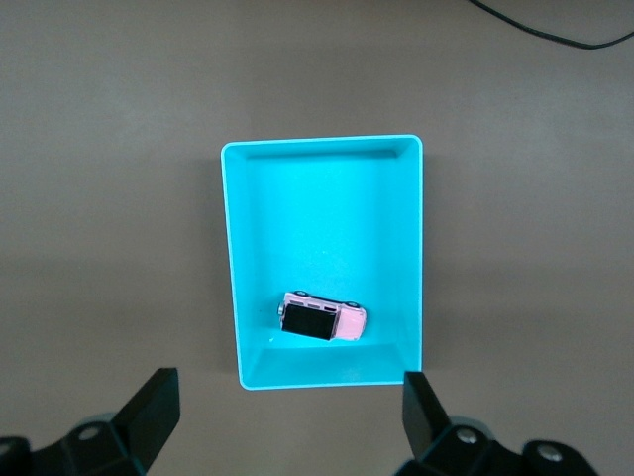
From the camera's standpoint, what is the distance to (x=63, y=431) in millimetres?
613

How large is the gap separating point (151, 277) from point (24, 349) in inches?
9.33

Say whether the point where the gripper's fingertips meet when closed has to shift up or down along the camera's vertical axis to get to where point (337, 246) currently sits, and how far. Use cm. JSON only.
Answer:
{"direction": "up", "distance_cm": 5.0}

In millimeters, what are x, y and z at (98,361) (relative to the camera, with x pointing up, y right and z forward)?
(-191, -347, 597)

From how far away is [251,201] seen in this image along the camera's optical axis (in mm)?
556

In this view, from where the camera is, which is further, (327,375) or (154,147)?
(154,147)

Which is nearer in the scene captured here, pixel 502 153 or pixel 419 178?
pixel 419 178

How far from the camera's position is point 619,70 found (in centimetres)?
53.5

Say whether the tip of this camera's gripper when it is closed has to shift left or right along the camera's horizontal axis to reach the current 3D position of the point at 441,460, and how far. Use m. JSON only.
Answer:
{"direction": "right", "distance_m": 0.041}

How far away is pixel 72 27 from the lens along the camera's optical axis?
526 mm

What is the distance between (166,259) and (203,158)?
161 millimetres

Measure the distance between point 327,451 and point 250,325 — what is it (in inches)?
10.28

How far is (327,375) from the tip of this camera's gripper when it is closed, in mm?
373

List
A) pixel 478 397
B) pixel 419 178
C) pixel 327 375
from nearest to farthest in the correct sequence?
pixel 419 178
pixel 327 375
pixel 478 397

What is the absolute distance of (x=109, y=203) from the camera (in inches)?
22.10

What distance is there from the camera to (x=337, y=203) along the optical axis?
558 millimetres

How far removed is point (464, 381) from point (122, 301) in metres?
0.55

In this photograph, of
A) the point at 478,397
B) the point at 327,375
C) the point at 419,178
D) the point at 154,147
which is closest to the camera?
the point at 419,178

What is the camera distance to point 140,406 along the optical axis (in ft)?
0.40

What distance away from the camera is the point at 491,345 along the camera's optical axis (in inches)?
23.38

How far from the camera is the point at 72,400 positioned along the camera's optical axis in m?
0.61

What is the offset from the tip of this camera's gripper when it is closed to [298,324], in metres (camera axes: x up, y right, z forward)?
(-0.060, -0.018, 0.375)

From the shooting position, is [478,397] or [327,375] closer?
[327,375]

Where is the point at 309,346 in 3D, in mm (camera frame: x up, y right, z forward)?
(-164, -15, 589)

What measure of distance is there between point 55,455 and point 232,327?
501mm

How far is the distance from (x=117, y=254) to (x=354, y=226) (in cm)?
35.7

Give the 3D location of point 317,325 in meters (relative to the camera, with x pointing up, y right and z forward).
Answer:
(-0.121, -0.003, 0.541)
